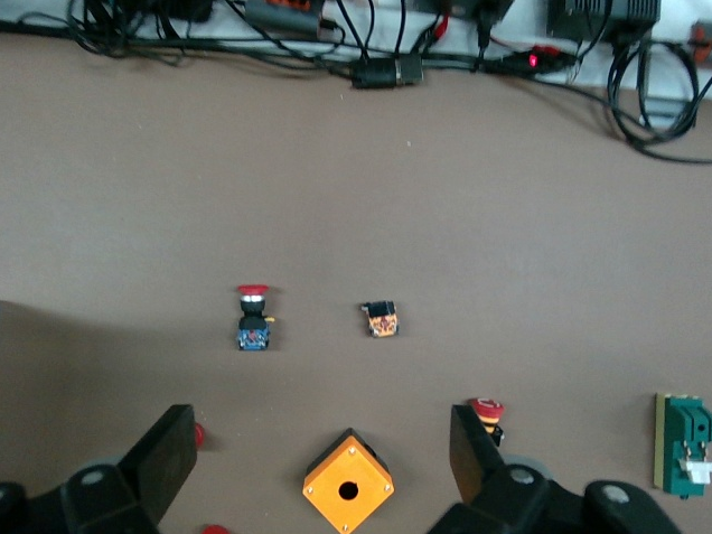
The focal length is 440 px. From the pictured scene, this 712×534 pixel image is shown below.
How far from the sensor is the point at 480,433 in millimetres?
128

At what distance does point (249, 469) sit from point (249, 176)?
1.205 feet

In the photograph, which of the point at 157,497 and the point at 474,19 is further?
the point at 474,19

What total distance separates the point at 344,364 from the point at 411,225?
0.641 feet

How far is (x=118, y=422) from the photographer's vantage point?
53.2 cm

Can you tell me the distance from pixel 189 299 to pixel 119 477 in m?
0.456

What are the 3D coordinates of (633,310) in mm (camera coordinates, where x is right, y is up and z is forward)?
(364, -57, 563)

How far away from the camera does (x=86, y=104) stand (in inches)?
21.54

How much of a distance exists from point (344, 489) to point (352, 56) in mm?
524

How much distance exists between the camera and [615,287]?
0.563 meters

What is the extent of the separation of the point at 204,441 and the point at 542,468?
430mm

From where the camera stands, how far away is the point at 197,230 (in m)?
0.546

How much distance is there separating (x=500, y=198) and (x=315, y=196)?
0.788 ft

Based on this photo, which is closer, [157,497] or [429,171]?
[157,497]

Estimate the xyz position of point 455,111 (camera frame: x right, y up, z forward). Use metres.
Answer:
(0.129, 0.202, 0.562)

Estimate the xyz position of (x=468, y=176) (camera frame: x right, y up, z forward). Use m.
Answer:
(0.146, 0.117, 0.561)

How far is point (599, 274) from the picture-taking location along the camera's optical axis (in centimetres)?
56.3

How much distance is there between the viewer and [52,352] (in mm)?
533

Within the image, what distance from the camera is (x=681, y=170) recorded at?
1.875ft

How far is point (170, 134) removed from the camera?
0.549 meters
